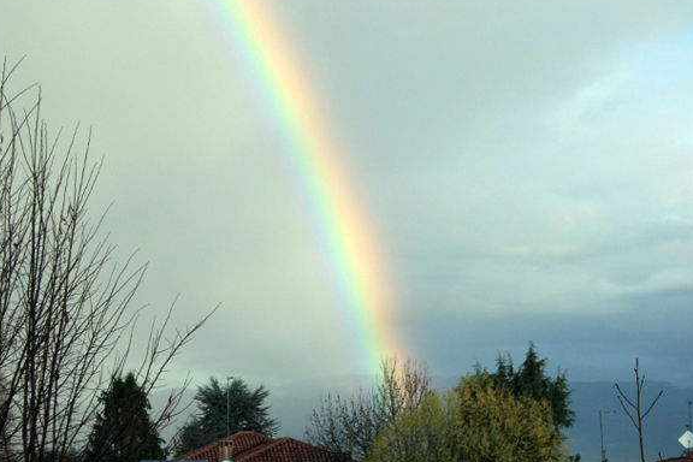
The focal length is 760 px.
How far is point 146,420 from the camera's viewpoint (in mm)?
5095

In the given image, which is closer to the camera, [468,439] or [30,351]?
[30,351]

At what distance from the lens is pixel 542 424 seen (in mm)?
32991

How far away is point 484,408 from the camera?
31634 millimetres

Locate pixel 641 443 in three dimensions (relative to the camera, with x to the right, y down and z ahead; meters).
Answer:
(1.48, 1.06, 3.82)

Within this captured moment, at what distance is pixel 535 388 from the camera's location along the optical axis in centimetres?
6356

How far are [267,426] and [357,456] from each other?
35877 millimetres

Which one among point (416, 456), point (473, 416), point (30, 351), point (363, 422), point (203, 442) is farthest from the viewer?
point (203, 442)

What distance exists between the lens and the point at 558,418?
205 ft

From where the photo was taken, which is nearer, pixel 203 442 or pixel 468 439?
pixel 468 439

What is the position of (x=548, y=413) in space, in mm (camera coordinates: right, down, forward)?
(10096, 9132, 38218)

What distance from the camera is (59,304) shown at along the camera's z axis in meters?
4.56

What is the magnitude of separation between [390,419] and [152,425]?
3028cm

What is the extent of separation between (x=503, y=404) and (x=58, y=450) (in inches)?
1160

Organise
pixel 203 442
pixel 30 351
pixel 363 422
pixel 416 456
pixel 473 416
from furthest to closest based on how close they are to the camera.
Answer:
pixel 203 442, pixel 363 422, pixel 473 416, pixel 416 456, pixel 30 351

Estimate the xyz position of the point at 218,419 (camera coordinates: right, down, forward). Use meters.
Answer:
(-11.83, 17.38, 70.31)

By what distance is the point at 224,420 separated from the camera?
2773 inches

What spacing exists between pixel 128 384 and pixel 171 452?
1.09 meters

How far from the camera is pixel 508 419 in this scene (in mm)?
31154

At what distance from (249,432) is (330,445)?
1865 centimetres

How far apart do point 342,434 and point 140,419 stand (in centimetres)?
3493

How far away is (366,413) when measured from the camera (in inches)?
1470

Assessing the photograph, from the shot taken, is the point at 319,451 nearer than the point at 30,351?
No
